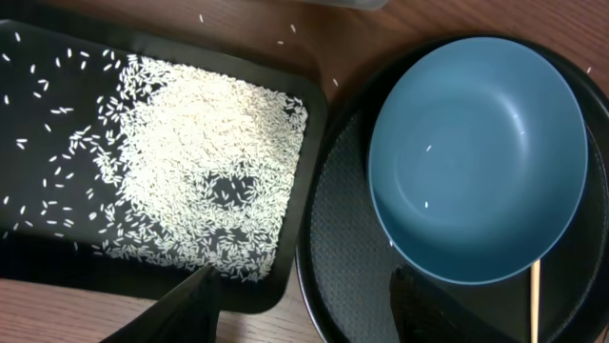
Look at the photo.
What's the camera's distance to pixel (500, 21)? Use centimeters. 29.9 centimeters.
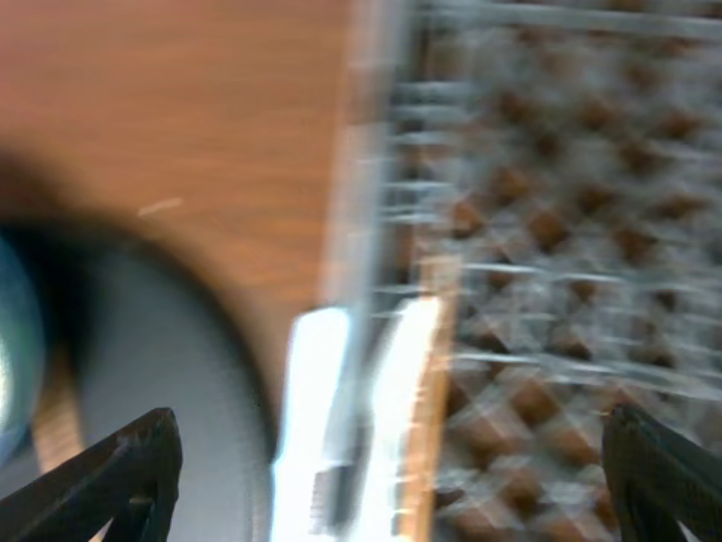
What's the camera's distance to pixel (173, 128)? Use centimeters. 35.2 centimeters.
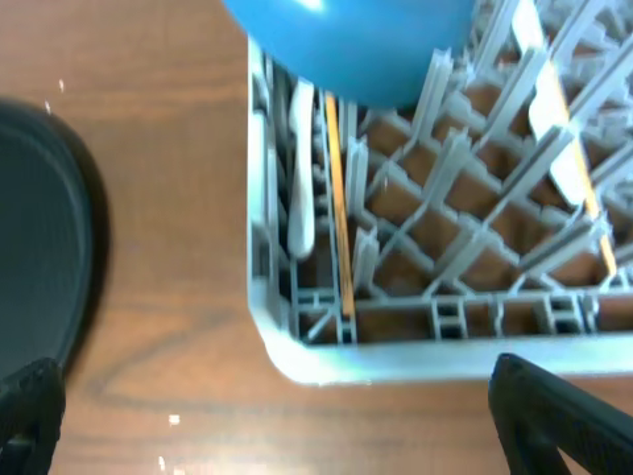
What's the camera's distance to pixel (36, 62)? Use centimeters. 39.0 centimeters.
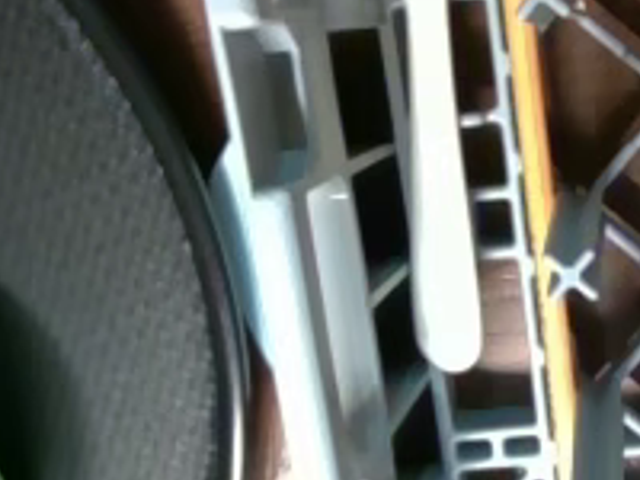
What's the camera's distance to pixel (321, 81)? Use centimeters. 22.3 centimeters.
